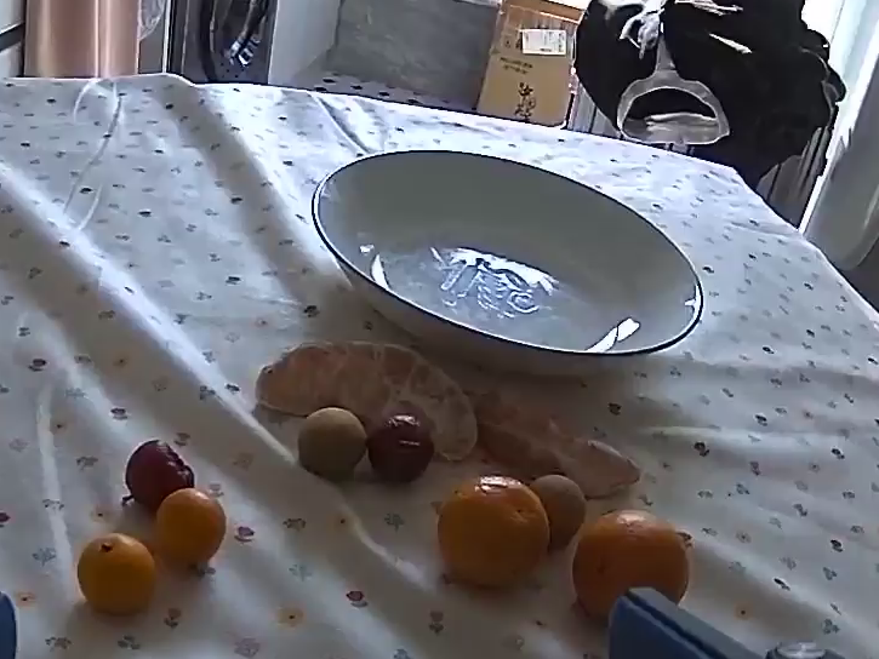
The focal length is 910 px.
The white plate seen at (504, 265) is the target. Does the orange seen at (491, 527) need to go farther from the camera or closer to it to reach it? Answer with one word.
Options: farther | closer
farther

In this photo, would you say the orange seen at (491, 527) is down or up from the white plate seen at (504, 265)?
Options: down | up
down

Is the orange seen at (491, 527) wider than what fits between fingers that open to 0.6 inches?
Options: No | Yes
Yes

